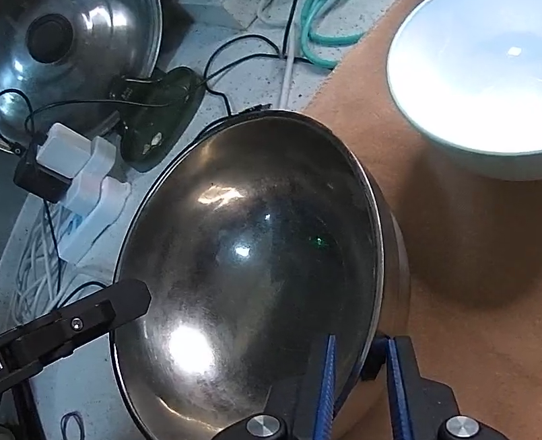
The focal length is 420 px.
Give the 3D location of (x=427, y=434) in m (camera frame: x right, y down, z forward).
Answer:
(0.029, 0.043, 0.070)

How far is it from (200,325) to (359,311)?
0.273 ft

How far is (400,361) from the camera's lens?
0.322 feet

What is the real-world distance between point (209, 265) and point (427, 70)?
0.140 m

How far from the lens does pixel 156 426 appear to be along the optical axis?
156 mm

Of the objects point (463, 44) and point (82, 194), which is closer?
point (463, 44)

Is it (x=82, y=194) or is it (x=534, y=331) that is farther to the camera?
(x=82, y=194)

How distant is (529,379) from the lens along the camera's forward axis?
136 millimetres

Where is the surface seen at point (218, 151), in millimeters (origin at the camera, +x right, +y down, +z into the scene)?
(-25, -32, 192)

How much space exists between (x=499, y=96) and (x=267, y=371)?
0.570 feet

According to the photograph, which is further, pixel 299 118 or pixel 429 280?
pixel 429 280

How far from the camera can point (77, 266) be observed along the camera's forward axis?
0.474 m

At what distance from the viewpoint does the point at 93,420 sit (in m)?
0.370

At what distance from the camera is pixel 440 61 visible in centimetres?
17.5

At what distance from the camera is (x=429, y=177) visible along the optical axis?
0.656 feet

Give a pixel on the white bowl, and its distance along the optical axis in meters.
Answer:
(514,77), 0.172 meters

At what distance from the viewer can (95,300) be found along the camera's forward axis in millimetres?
173

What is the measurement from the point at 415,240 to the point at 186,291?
116 millimetres
